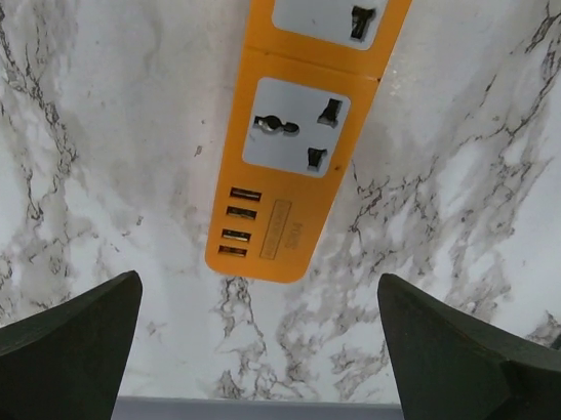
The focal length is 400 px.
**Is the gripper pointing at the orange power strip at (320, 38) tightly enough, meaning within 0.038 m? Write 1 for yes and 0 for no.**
0

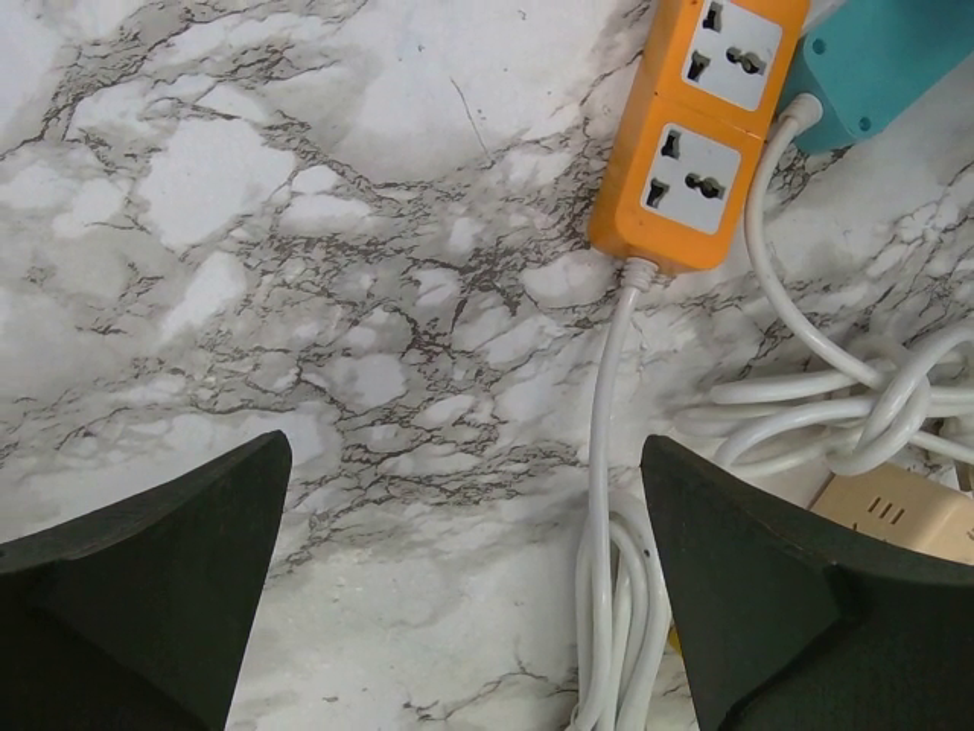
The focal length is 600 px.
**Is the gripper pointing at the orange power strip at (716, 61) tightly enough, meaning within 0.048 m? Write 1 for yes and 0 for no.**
0

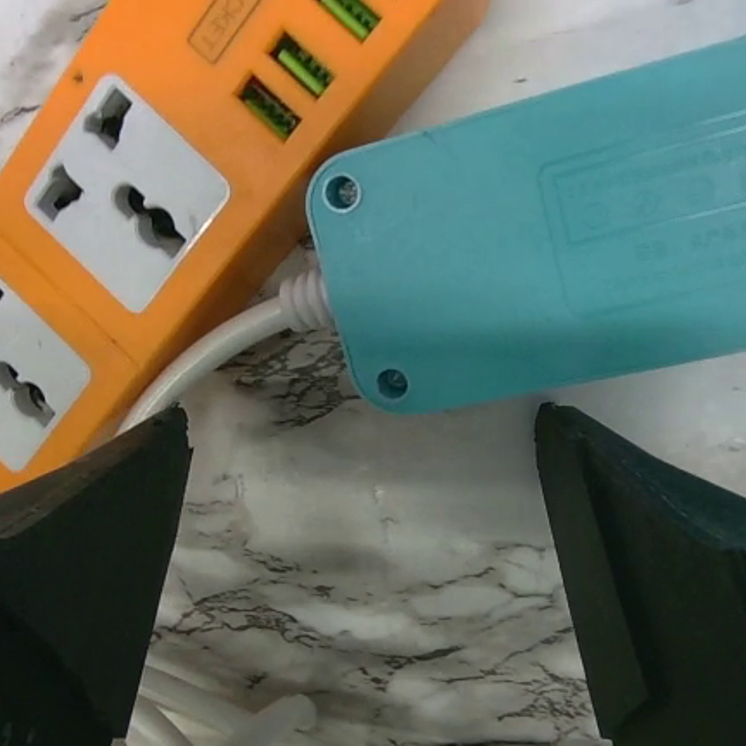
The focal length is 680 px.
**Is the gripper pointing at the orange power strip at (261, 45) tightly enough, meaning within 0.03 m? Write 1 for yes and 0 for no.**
0

